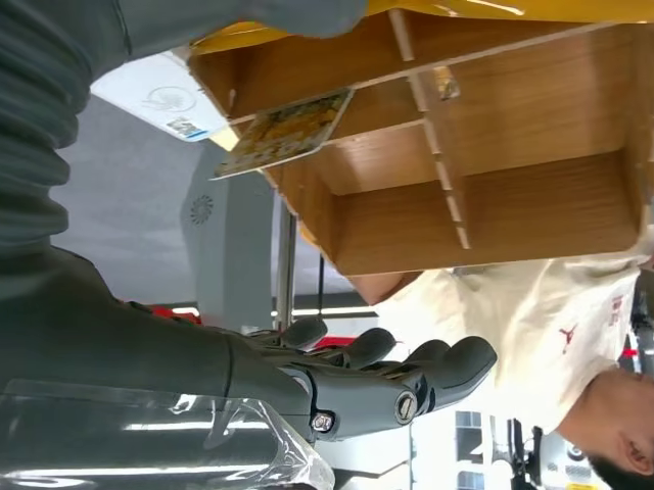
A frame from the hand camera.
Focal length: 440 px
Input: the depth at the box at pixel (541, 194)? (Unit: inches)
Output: 10.6 in
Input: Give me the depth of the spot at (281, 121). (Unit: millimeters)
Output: 209 mm
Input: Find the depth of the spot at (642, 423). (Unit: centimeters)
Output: 67.2 cm
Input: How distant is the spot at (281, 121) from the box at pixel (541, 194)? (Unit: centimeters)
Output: 17.1 cm
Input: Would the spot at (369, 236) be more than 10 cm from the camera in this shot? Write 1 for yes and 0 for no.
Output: 1
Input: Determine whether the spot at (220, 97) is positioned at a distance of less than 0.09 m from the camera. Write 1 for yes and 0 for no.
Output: 0
